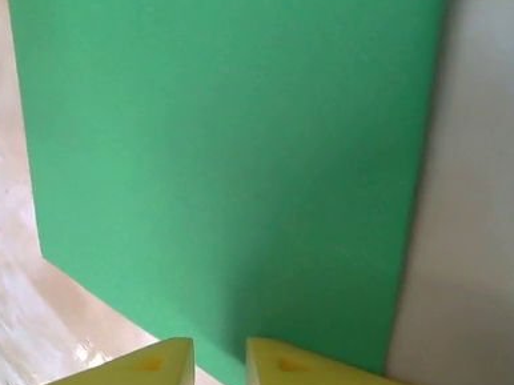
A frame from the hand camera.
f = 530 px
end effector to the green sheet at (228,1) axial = 0.8 centimetres
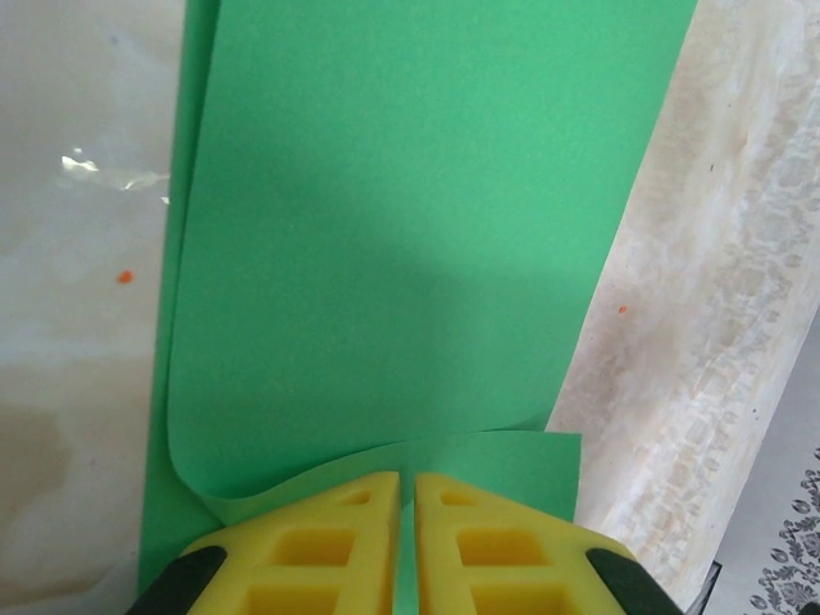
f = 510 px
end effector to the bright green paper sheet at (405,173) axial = 0.5 centimetres
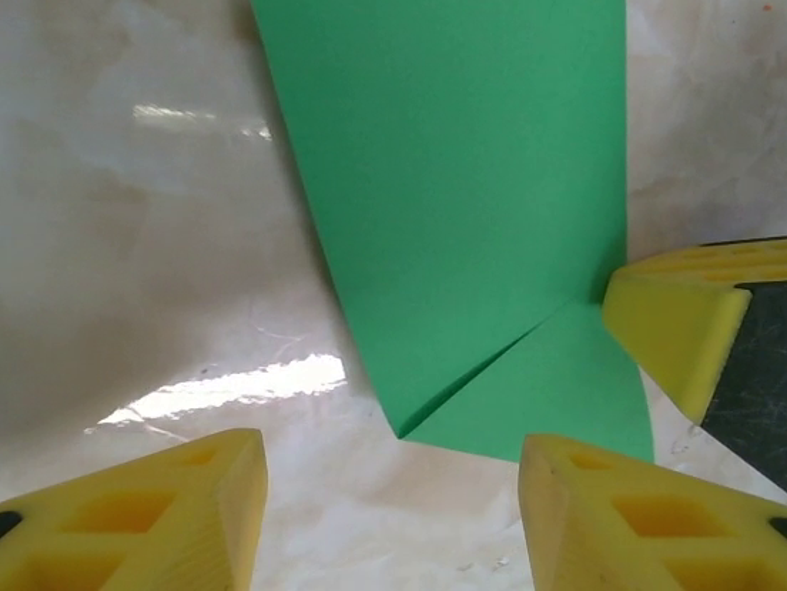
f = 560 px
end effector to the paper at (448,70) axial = 5.8 centimetres
